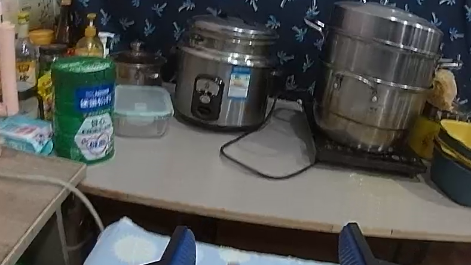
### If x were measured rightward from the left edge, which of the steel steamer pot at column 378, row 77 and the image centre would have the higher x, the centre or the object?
The object.

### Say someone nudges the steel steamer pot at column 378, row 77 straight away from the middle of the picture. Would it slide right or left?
Right.

